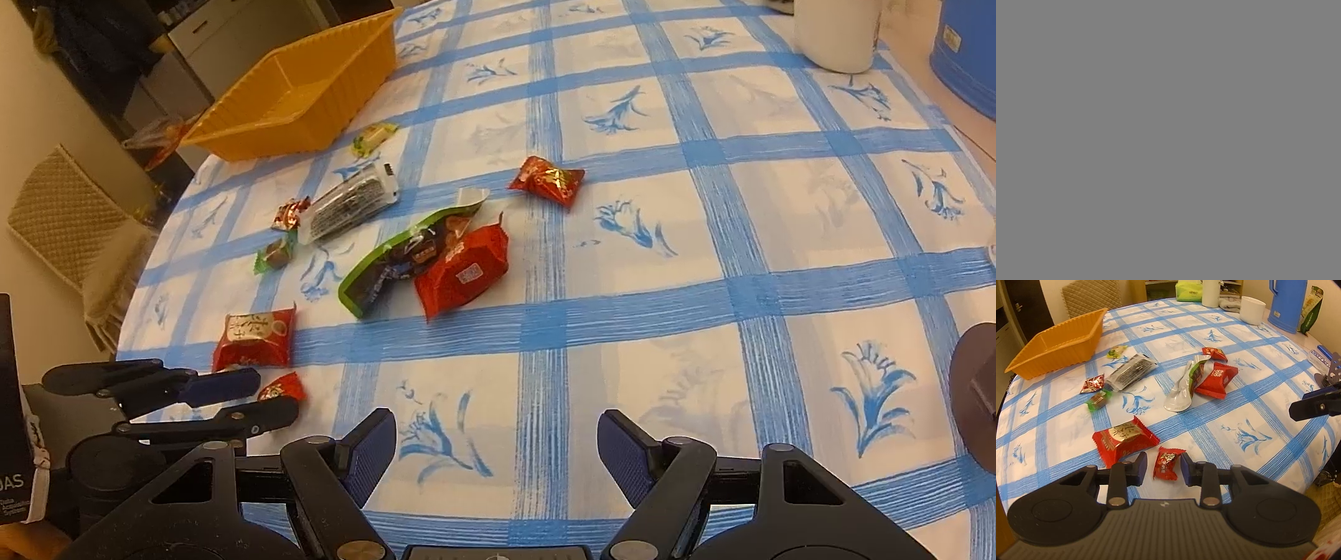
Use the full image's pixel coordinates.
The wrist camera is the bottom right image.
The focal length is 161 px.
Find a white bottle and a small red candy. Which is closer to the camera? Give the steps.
White bottle: at (1210, 292), depth: about 44.6 cm
Small red candy: at (1166, 463), depth: about 15.7 cm
Compare the depths: 15.7 < 44.6
Closer to the camera: small red candy
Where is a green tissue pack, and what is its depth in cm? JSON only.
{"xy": [1189, 291], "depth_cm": 50.4}
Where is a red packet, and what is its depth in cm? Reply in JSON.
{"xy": [1216, 381], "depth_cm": 21.4}
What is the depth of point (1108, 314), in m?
0.506
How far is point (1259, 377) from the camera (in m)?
0.252
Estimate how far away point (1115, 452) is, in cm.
15.2
